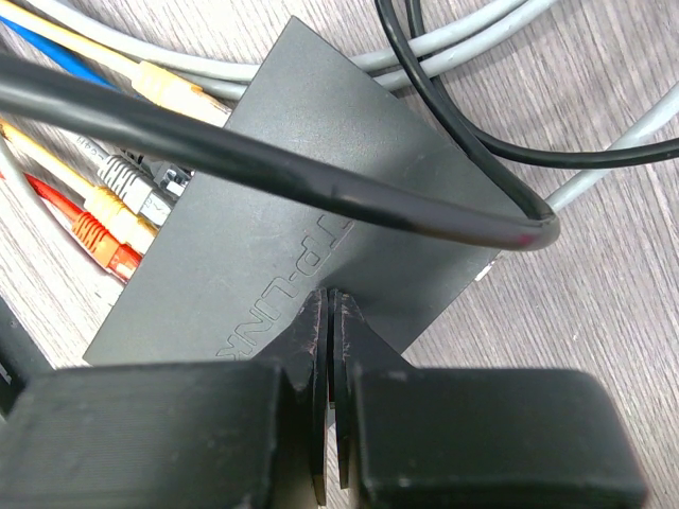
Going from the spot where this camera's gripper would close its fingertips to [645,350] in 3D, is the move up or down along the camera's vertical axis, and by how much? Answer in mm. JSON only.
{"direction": "down", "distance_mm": 24}

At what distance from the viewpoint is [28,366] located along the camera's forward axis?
219 millimetres

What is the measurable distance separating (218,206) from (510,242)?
10.8cm

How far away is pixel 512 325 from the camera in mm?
181

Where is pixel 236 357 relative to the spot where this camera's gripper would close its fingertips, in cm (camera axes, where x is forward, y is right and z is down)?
(1.7, -3.9, 2.4)

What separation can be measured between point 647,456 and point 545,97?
0.17m

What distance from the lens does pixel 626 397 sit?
18.6 cm

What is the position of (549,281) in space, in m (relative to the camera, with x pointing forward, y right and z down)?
(0.175, 0.088, 0.012)

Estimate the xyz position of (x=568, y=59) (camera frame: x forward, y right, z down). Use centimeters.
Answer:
(15.2, 8.4, -7.2)

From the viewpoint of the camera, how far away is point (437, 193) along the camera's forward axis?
139mm

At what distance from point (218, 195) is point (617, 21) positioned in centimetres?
15.6

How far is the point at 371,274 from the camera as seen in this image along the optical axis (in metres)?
0.15

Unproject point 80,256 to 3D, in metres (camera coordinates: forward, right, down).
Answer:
(0.176, -0.111, 0.001)

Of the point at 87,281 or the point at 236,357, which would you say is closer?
the point at 236,357

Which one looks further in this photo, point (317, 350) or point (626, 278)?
point (626, 278)

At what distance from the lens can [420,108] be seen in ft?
0.53

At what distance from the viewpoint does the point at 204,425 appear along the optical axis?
0.03 meters

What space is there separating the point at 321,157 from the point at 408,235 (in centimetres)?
4.0

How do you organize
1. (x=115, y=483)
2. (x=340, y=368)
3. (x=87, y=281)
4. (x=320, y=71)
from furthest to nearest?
(x=87, y=281)
(x=320, y=71)
(x=340, y=368)
(x=115, y=483)

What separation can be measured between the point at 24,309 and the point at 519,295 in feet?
0.76

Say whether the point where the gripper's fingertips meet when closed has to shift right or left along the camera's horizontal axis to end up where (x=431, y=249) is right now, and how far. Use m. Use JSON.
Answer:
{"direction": "right", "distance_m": 0.034}

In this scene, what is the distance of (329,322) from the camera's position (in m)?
0.12

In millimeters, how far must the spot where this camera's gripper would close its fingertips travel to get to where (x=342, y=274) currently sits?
11

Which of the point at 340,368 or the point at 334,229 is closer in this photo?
the point at 340,368

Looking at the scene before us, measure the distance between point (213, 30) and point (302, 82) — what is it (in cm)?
5.5

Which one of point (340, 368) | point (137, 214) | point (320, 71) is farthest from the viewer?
point (137, 214)

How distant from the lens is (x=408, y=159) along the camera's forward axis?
137 millimetres
